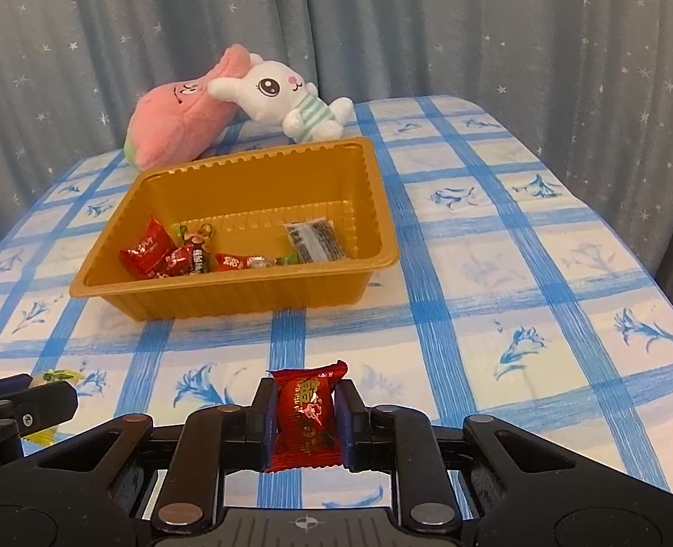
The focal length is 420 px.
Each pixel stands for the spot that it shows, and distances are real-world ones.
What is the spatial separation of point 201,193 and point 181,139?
141 millimetres

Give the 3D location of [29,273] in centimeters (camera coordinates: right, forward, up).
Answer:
(-39.5, 45.3, 0.3)

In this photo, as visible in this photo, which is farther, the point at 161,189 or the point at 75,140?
the point at 75,140

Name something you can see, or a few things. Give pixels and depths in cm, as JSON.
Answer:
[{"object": "table", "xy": [508, 257], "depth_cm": 37.9}, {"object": "red candy", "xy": [305, 417], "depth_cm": 12.9}]

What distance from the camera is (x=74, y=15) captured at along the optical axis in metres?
0.612

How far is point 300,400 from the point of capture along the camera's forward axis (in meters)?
0.132

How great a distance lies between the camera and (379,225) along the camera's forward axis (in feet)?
1.085

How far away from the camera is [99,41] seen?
673 mm

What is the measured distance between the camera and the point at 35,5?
57.6 centimetres

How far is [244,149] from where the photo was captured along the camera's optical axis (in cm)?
65.6

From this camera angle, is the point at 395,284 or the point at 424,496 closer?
the point at 424,496

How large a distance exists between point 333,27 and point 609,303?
0.658 m

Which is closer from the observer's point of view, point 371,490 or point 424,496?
point 424,496

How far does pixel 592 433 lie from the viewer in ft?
0.762

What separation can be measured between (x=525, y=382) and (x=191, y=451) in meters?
0.261

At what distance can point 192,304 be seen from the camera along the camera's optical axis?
13.52 inches

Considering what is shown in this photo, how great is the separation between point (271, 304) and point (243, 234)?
0.128 metres

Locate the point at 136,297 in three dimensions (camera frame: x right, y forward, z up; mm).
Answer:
(-165, 329, -19)
